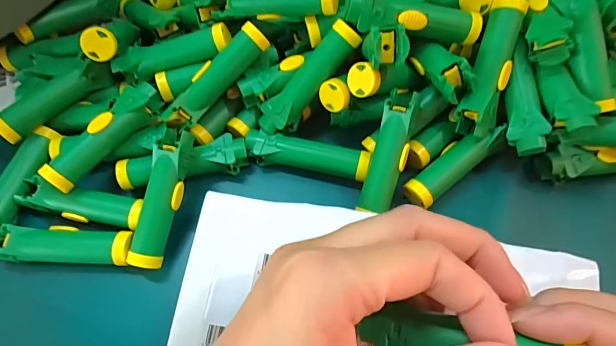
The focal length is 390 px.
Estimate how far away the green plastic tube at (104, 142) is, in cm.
23.9
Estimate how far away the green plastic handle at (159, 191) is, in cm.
22.7
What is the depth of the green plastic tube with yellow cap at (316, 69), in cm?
24.3
